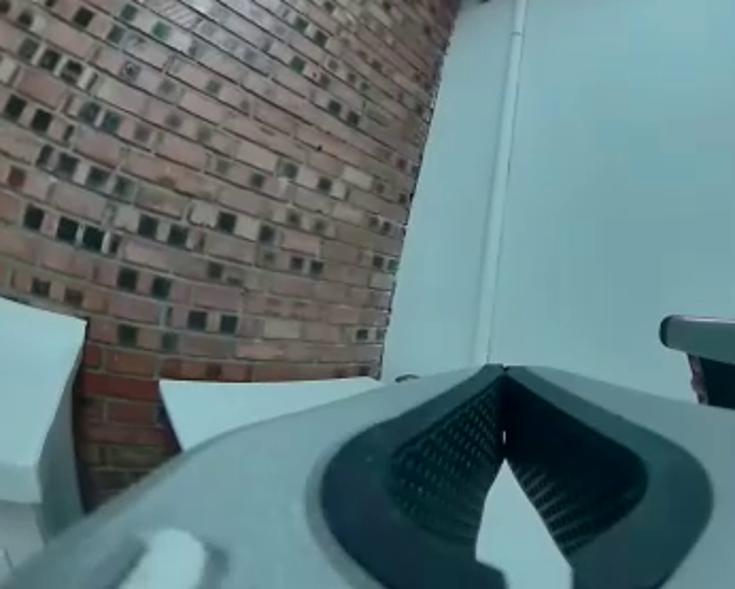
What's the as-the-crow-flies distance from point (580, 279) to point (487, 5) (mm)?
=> 1247 millimetres
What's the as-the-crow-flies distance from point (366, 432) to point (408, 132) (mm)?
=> 1169 millimetres
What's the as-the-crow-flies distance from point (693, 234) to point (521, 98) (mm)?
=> 666 millimetres
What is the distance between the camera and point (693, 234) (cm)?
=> 41.4 centimetres
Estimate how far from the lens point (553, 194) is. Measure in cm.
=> 68.7 centimetres
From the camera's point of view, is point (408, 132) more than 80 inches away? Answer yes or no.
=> no
